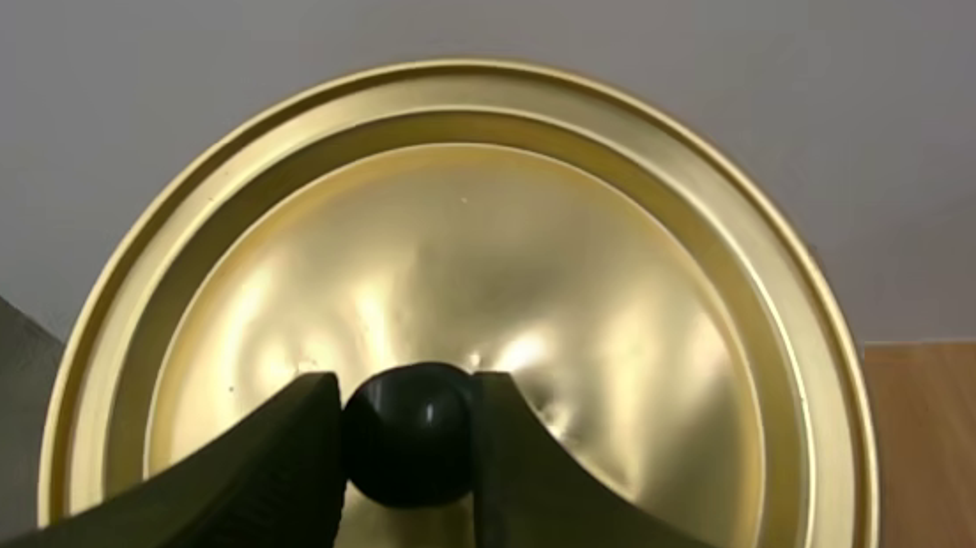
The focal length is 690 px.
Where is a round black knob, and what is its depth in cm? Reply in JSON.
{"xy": [407, 435], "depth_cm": 12.0}
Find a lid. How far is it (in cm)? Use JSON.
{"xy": [510, 218], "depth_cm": 15.1}
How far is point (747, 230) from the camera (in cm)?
13.6
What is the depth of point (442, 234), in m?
0.151
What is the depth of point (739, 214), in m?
0.137
